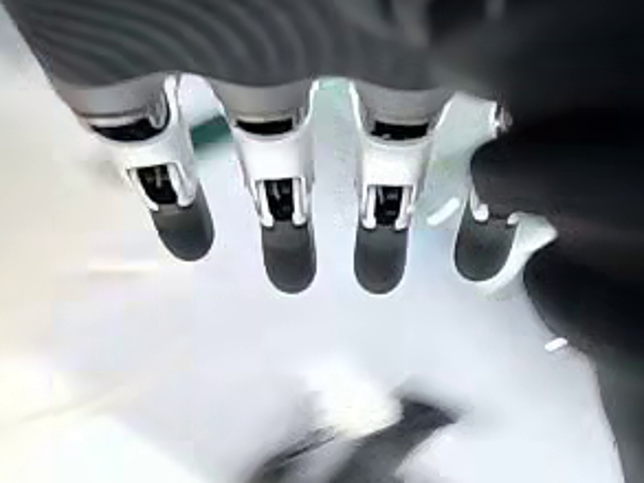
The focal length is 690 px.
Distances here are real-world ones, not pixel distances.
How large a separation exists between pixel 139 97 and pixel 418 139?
0.177 ft

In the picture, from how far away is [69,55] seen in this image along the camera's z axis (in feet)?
0.344

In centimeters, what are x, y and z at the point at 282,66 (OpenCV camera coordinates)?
(-0.5, -2.2, 9.6)

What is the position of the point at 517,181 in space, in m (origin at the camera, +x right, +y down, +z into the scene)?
(0.021, -0.006, 0.074)

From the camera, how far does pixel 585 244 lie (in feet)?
0.223

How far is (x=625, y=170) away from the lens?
2.32 inches

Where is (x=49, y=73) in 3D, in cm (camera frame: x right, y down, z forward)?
(-4.1, -2.5, 11.3)

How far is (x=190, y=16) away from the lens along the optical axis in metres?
0.091

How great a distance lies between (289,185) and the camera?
17.0cm

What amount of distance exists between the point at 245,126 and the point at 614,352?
10.0 centimetres

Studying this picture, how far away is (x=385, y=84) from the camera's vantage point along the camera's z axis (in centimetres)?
10.1

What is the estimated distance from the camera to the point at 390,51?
0.294 feet

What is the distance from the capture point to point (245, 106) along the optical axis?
0.128 metres

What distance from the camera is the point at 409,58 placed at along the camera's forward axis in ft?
0.291

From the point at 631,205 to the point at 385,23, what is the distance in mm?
33

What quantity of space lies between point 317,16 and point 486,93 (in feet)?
0.081
